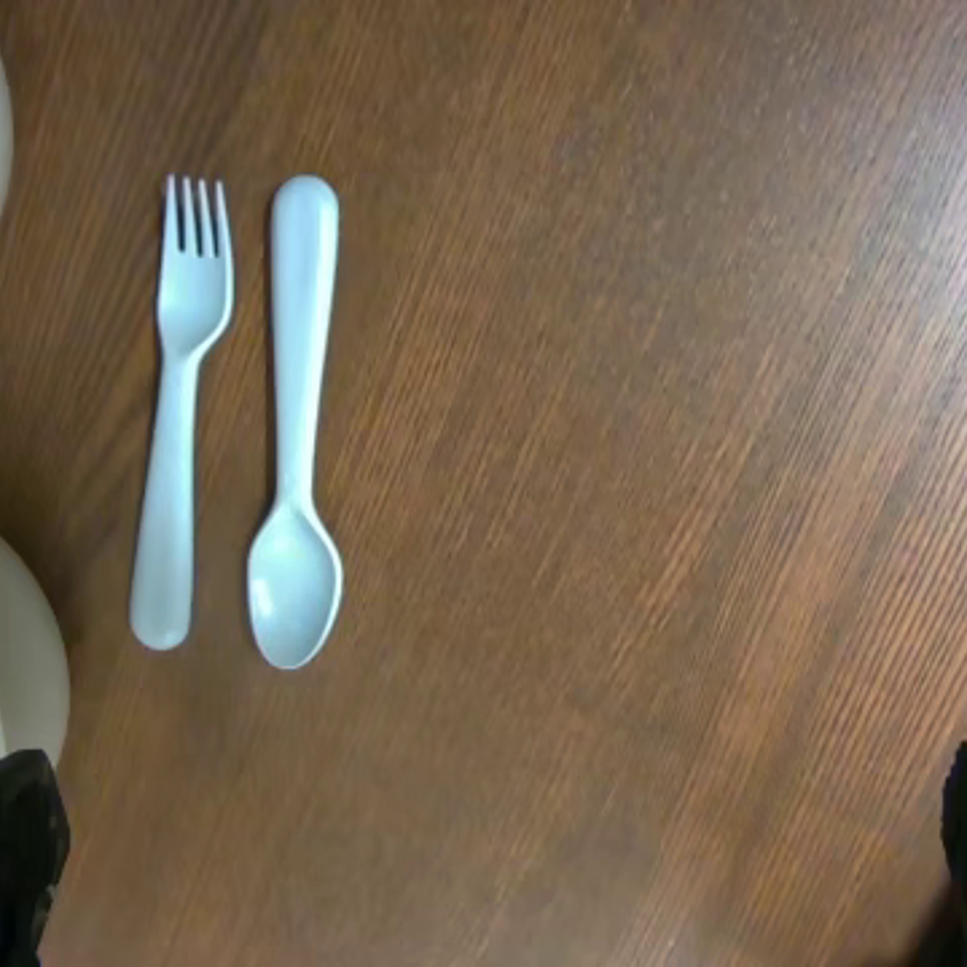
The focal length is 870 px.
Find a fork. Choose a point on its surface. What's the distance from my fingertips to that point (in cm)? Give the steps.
Where the fingertips would meet: at (479, 800), depth ≈ 9.5 cm
Fork: at (194, 304), depth ≈ 28.9 cm
Ahead = object depth - fingertip depth = 28.9 - 9.5 = 19.4 cm
Right of the fingertips ≈ -9.5 cm
Down from the fingertips ≈ -9.3 cm
Total distance = √(ahead² + right² + down²) = √(19.4² + (-9.5)² + (-9.3)²) = 23.5 cm
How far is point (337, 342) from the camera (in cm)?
29.0
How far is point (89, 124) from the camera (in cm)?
28.9
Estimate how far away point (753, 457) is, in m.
0.278
